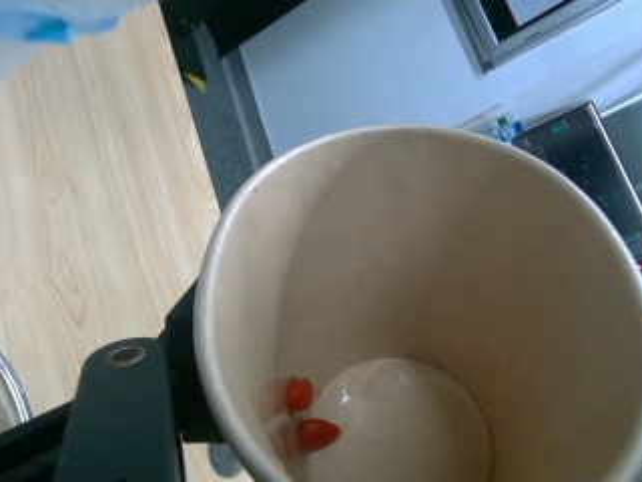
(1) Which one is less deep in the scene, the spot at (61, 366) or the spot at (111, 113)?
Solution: Of the spot at (61, 366) and the spot at (111, 113), the camera is closer to the spot at (61, 366).
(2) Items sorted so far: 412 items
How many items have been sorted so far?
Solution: So far, 412 items have been sorted.
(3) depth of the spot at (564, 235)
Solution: From the look of it, the spot at (564, 235) is 8.3 cm from the camera.
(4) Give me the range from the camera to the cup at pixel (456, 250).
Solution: The camera's distance to the cup at pixel (456, 250) comes out to 11.2 cm.
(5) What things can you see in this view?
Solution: I can see a paper cup with two small red things in it, black gripper parts, a light wood surface, a dark panel and part of a shiny round rim.
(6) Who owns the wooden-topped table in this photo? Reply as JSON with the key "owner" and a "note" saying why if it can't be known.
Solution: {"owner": null, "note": "The photo doesn't show who owns the table."}
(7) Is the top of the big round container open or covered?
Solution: It is open, so you can see right down inside it.
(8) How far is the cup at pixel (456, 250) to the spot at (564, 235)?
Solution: The actual distance between the cup at pixel (456, 250) and the spot at (564, 235) is close to 3.2 cm.
